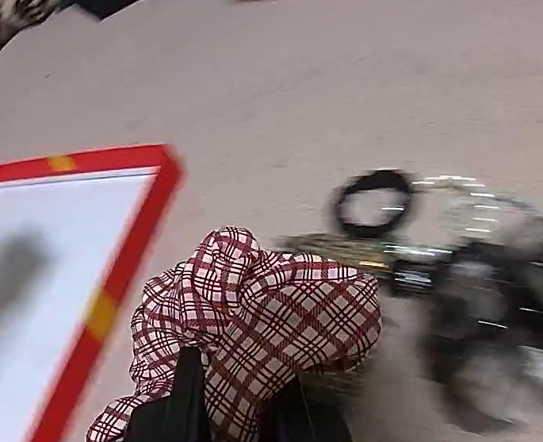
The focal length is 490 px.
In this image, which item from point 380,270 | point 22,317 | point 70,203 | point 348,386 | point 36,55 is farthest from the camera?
point 36,55

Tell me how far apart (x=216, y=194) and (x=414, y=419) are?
209 mm

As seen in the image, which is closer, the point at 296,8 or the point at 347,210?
the point at 347,210

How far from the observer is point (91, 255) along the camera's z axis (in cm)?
33.9

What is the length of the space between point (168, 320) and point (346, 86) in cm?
30.6

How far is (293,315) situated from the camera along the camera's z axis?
0.327 feet

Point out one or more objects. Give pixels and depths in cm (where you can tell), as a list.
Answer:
- black hair tie (372, 201)
- pink quilted cushion (514, 67): 32.9 cm
- plaid scrunchie (261, 316): 9.9 cm
- dark shiny scrunchie (514, 328): 18.0 cm

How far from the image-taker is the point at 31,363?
0.953 feet

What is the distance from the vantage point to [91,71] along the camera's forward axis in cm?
57.1

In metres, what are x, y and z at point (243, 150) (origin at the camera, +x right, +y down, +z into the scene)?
(-0.021, -0.054, 0.368)

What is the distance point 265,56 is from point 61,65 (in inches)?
13.55

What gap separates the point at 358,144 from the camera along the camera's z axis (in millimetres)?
331

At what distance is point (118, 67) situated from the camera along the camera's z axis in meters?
0.556

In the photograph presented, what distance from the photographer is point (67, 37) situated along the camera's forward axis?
677 millimetres

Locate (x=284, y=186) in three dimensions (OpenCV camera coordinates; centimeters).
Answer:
(0.9, -2.3, 32.8)

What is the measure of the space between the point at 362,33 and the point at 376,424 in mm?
343

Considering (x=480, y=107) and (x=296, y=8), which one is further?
(x=296, y=8)

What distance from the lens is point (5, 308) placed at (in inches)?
13.15
